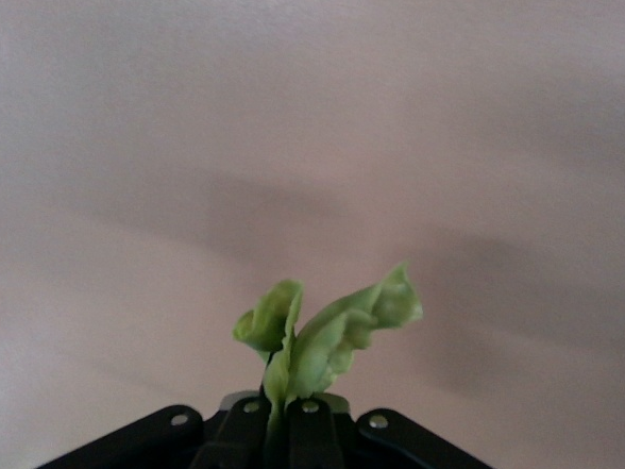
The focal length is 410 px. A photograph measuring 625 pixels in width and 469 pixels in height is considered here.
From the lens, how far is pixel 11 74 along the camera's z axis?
26.0 cm

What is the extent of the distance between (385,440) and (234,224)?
179 millimetres

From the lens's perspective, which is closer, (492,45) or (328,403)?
(328,403)

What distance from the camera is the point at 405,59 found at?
19.4cm

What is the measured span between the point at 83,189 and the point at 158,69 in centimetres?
10.7

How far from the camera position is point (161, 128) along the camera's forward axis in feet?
0.805

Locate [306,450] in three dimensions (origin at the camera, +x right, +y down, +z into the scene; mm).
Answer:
(-1, 49, 93)

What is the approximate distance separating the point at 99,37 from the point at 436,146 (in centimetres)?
19.8

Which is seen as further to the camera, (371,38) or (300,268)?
(300,268)

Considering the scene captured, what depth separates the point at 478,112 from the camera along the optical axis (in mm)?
195

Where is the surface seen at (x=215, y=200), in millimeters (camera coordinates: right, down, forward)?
(-60, -21, 255)

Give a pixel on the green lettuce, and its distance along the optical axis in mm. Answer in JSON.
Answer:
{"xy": [325, 339], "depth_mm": 132}

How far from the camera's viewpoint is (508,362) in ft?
0.800

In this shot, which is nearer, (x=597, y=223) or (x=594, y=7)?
(x=594, y=7)

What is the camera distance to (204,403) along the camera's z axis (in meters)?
0.338

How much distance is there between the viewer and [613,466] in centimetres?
25.3

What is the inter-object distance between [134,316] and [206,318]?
6.5cm

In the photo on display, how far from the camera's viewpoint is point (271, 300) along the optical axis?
147mm
